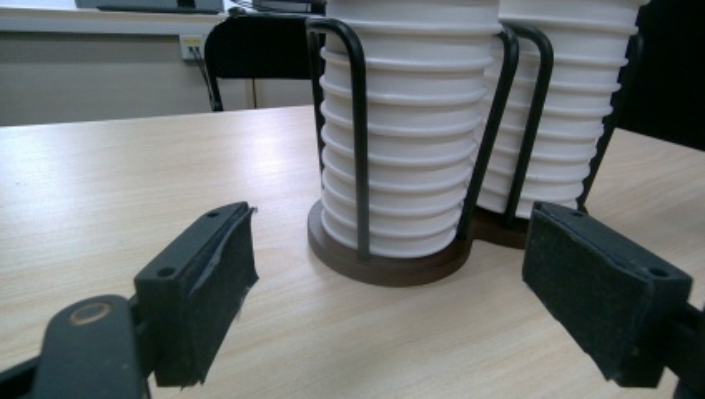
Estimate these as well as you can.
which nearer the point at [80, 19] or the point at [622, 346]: the point at [622, 346]
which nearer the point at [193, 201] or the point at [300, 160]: the point at [193, 201]
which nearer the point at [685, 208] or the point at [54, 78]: the point at [685, 208]
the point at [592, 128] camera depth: 21.1 cm
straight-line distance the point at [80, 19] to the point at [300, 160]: 134.2 cm
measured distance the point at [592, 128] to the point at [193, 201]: 27.2 cm
